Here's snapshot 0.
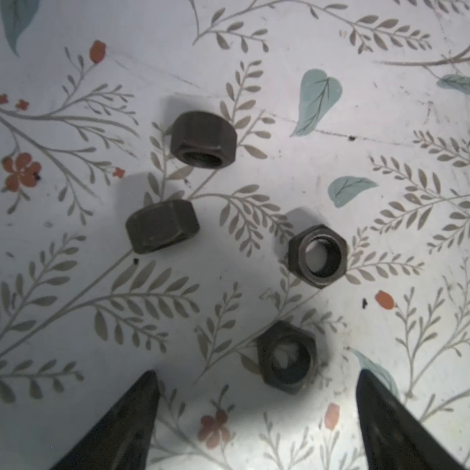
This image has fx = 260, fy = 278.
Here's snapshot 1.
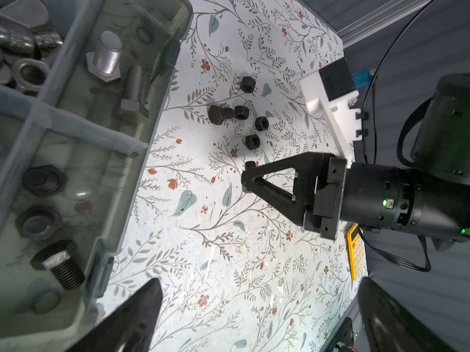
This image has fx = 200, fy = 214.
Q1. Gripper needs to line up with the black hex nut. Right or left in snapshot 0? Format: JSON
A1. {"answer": "right"}

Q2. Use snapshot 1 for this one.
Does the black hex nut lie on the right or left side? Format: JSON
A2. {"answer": "left"}

